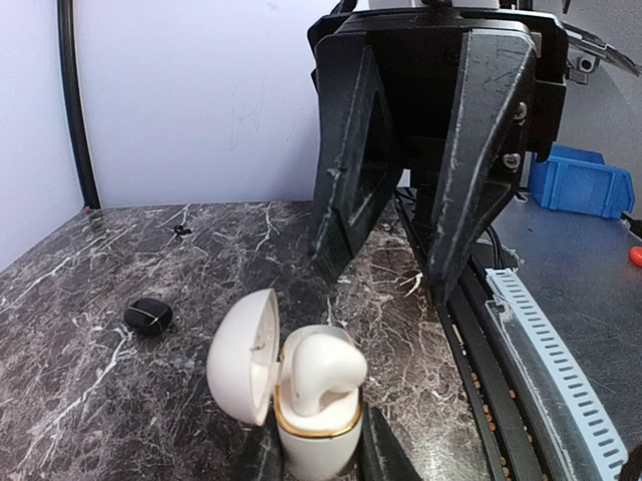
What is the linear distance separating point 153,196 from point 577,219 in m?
0.93

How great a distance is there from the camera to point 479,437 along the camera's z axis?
21.0 centimetres

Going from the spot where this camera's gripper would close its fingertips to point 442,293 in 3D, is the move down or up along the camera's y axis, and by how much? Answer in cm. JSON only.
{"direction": "up", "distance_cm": 4.2}

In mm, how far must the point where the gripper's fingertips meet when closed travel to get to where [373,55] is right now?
119

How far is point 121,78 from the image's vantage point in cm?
63.4

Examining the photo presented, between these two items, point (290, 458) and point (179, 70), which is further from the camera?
point (179, 70)

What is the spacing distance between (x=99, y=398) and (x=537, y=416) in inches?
14.76

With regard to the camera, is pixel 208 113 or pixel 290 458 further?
pixel 208 113

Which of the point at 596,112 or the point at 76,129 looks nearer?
the point at 76,129

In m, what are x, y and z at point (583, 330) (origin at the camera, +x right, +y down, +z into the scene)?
(0.295, 0.096, 0.287)

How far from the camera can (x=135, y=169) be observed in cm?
73.4

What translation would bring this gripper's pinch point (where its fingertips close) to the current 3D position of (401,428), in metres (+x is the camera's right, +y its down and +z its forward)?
(0.064, 0.086, 0.134)

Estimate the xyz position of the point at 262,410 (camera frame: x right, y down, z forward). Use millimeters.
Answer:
(-12, 39, 73)

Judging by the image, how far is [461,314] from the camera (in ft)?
1.12

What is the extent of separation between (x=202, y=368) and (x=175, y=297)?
128 millimetres

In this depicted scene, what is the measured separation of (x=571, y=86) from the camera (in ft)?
2.37

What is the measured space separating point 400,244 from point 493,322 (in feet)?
0.65

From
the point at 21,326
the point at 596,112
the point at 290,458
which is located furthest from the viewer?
the point at 596,112

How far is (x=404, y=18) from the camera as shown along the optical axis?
0.330 feet

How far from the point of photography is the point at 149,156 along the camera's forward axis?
2.353 ft

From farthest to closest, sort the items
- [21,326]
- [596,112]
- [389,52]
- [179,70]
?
[596,112]
[179,70]
[21,326]
[389,52]

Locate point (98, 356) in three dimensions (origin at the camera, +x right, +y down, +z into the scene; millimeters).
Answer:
(-219, 117, 293)

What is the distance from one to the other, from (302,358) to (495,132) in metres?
0.07

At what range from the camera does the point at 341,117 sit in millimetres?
93

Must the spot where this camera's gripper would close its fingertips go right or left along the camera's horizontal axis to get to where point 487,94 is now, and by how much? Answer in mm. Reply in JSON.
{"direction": "right", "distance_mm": 43}

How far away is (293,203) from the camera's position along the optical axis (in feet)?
2.12

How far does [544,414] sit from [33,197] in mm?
890
